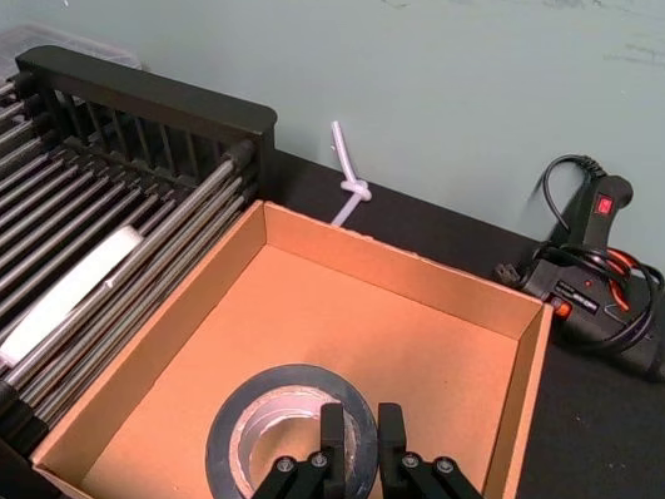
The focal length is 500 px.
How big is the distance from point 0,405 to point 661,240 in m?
0.393

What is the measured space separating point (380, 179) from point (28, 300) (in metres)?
0.275

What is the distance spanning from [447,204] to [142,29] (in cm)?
31.7

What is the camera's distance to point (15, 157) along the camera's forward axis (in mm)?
391

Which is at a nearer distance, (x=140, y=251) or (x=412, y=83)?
(x=140, y=251)

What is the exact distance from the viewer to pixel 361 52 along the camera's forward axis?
14.22 inches

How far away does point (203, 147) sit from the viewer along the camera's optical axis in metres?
0.363

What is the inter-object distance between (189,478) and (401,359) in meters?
0.136

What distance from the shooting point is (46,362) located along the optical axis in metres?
0.218

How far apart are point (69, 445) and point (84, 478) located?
1.13 inches

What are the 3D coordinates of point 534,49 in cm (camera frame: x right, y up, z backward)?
(12.4, 12.2, -30.2)

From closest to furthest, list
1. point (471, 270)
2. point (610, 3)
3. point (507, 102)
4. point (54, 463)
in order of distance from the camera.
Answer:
point (54, 463), point (610, 3), point (507, 102), point (471, 270)

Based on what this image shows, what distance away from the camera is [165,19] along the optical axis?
1.424ft

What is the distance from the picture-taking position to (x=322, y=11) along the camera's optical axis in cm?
35.7

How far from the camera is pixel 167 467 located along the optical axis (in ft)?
0.825

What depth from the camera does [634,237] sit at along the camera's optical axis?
343 mm

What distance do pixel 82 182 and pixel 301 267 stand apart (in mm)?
194

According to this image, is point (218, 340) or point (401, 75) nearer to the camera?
point (218, 340)

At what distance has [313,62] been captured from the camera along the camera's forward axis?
0.386m

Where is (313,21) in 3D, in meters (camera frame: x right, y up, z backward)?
(-0.013, 0.166, -0.365)

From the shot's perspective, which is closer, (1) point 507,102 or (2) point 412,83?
(1) point 507,102

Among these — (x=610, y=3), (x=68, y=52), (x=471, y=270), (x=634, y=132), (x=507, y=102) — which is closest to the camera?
(x=610, y=3)

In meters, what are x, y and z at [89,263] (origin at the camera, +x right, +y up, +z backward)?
(-0.118, -0.007, -0.241)
